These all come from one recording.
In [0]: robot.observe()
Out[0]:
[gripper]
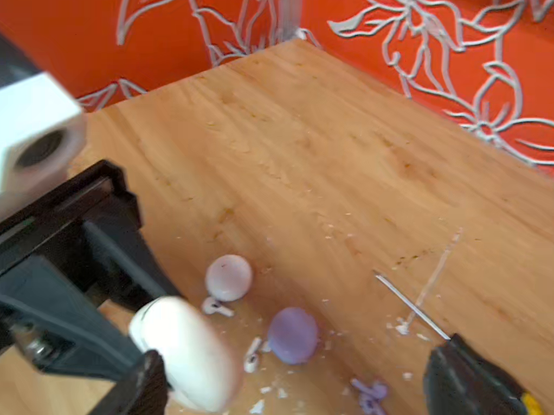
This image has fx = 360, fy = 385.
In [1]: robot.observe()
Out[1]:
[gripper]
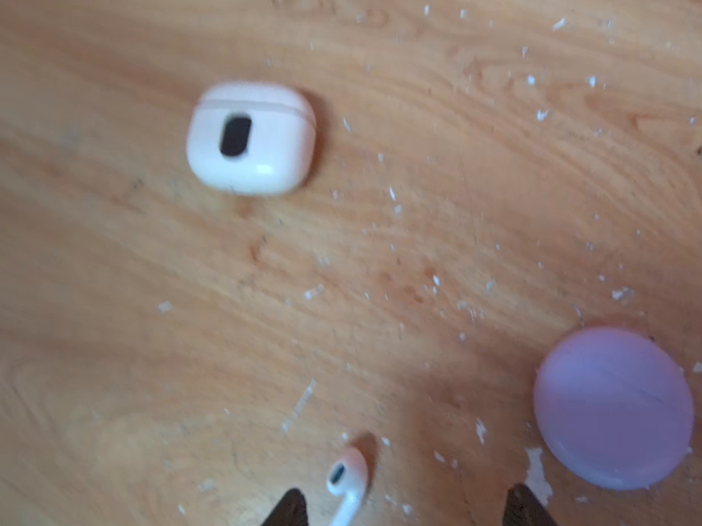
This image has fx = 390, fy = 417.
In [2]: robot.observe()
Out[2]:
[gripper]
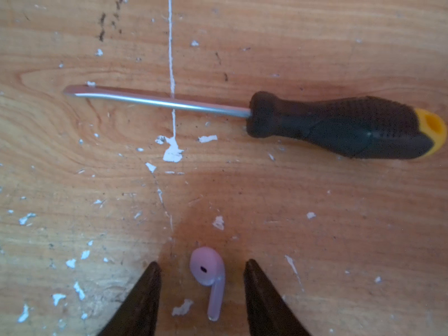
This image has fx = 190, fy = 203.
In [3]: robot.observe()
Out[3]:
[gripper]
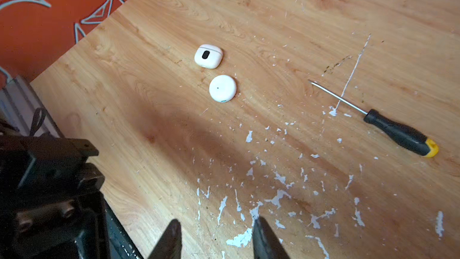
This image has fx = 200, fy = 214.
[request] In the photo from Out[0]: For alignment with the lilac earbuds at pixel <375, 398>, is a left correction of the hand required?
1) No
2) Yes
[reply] 1) No
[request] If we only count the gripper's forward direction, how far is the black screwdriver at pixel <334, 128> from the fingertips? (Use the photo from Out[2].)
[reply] 2.1 cm.
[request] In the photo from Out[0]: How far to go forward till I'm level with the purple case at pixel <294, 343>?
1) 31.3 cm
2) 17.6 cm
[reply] 2) 17.6 cm
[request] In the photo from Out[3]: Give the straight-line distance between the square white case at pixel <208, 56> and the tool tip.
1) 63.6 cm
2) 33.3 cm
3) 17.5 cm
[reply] 2) 33.3 cm
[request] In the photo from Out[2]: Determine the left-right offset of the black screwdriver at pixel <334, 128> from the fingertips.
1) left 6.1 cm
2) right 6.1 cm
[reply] 2) right 6.1 cm
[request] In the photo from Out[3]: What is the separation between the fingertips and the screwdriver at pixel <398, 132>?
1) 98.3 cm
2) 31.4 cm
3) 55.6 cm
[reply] 2) 31.4 cm
